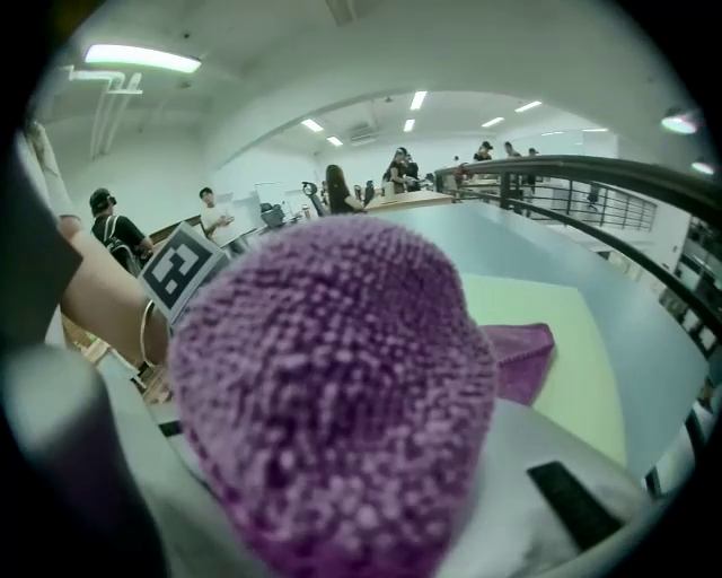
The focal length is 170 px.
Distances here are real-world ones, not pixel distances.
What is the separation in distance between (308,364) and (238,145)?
3747 millimetres

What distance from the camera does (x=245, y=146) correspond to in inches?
80.21

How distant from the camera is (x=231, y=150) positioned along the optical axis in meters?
2.107

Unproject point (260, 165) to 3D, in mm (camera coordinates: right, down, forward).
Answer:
(-2582, -3095, 3502)

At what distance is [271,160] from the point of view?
385.8 centimetres

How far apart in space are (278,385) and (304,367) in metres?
0.011

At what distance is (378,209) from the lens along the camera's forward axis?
1.460 meters

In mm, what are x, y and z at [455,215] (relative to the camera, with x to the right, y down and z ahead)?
(445, -328, 706)

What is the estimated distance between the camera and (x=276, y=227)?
3.535 m

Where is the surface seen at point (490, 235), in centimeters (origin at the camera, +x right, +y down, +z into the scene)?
(40.2, -15.4, 44.2)

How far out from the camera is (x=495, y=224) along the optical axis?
51.8 centimetres

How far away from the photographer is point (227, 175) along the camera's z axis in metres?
2.684

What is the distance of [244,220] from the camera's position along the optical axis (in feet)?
10.756

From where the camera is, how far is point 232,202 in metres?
2.941
